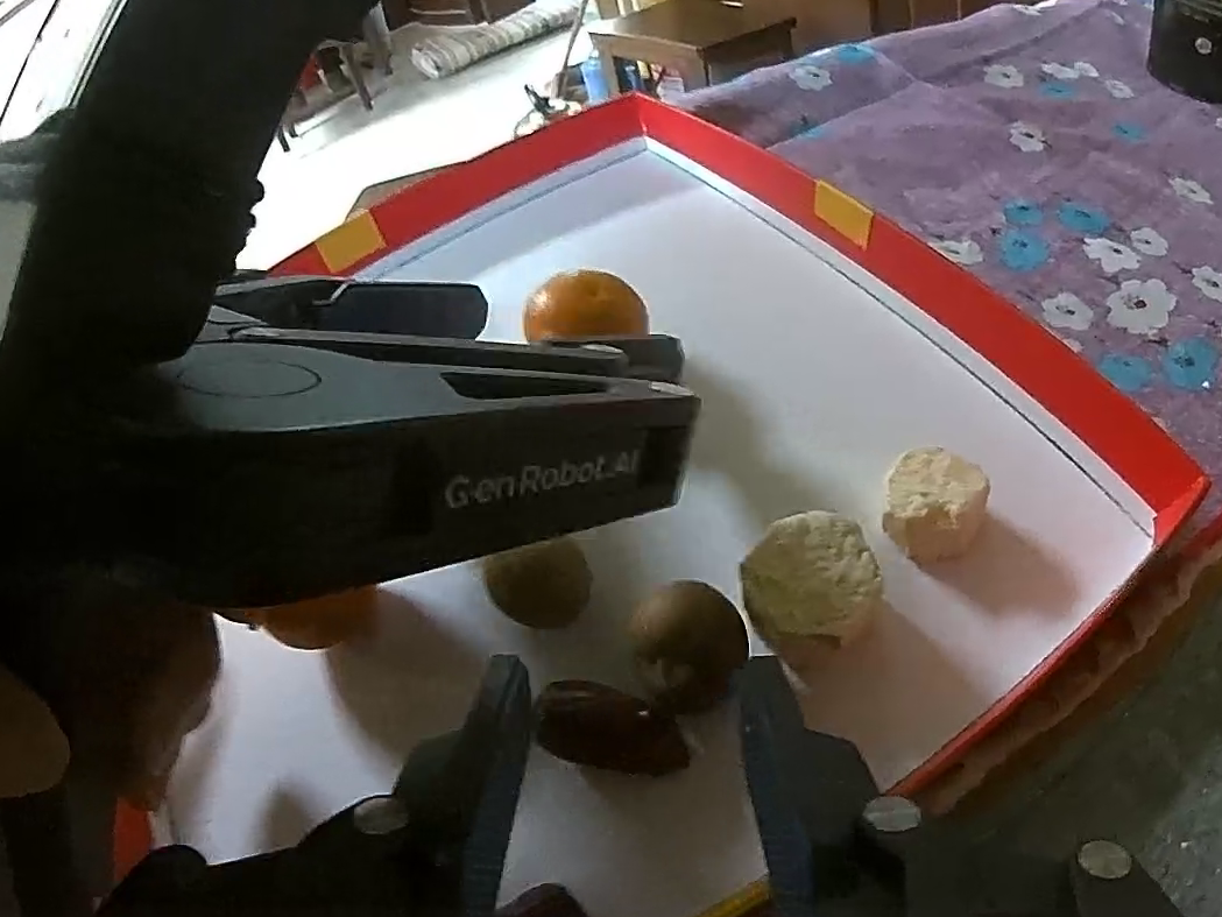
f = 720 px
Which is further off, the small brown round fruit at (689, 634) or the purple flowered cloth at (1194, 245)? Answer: the purple flowered cloth
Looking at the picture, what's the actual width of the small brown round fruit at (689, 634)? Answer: 2.1 cm
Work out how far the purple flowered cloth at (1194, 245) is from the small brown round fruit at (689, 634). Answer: 24.9 cm
